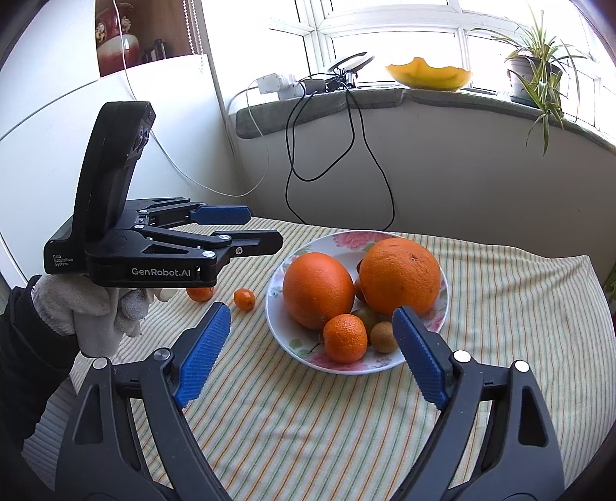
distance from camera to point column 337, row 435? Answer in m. Approximately 0.135 m.
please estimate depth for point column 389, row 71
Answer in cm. Somewhere near 37.2 cm.
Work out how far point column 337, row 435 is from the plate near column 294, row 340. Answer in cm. 9.1 cm
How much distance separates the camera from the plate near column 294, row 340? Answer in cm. About 19.3 cm from the camera.
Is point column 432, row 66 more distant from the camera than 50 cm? no
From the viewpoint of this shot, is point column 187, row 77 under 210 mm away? no
